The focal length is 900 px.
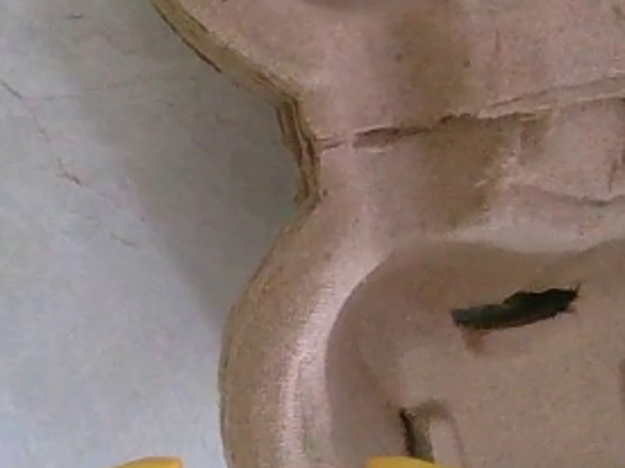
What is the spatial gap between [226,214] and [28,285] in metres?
0.04

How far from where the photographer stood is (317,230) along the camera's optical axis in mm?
106

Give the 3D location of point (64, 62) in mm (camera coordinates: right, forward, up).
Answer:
(-46, 161, 32)

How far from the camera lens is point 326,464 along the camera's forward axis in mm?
106

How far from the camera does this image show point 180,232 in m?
0.16

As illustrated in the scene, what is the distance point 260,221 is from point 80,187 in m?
0.03

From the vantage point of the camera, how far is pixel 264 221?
0.17 metres

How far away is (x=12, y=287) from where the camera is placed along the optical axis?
0.523 ft

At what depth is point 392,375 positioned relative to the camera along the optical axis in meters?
0.12

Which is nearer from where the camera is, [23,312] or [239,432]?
[239,432]

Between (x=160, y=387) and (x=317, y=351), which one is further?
(x=160, y=387)

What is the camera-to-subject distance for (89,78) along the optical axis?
16.2 centimetres

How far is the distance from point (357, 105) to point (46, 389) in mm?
88

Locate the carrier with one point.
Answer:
(553,76)

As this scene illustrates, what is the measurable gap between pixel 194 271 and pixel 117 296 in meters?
0.01

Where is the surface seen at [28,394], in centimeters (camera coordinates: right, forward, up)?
(-5.1, 16.0, -2.9)

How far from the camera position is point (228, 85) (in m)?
0.17
